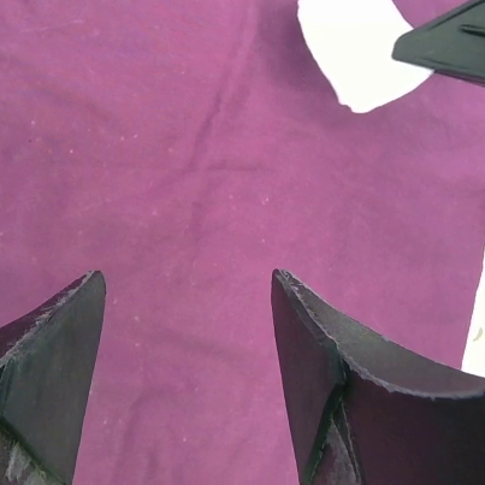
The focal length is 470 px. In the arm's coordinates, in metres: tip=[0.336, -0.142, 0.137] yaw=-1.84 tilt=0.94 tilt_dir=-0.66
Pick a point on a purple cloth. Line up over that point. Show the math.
Purple cloth: pixel (66, 93)
Spot straight below the gripper: (92, 245)
Offset right in the picture: about -0.015 m
Offset up in the picture: about 0.081 m
Picture right, in the arm's axes = (cos(yaw), sin(yaw)) = (cos(-1.84), sin(-1.84)) = (-0.266, -0.964)
Picture up, in the arm's axes = (-sin(yaw), cos(yaw)) = (0.964, -0.266)
Move = offset right * picture right + offset up * picture up = -0.015 * (-0.266, -0.964) + 0.081 * (0.964, -0.266) = (0.082, -0.007) m
Target = tip + move = (0.336, -0.142) + (0.082, -0.007) = (0.418, -0.149) m
Distance to move = sqrt(0.082^2 + (-0.007)^2) = 0.082 m
Already lined up (within 0.02 m)? 0.082 >= 0.02, so no
